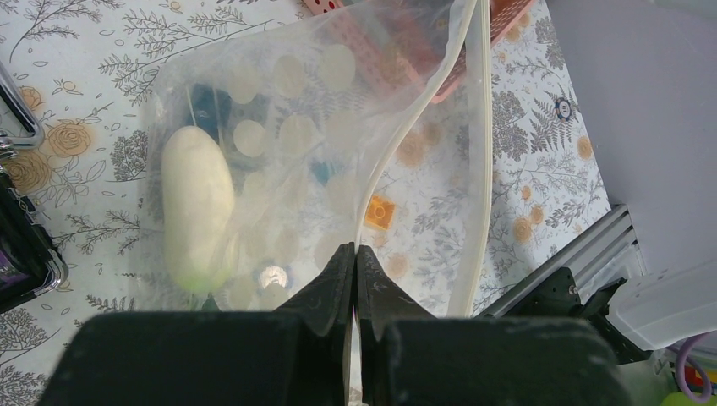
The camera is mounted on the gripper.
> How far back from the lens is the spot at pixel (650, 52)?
55 cm
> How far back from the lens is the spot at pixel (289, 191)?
25 cm
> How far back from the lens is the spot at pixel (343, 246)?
14 cm
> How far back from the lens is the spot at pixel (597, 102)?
62 cm
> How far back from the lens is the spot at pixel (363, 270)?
11 cm
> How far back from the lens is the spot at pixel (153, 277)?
31 cm
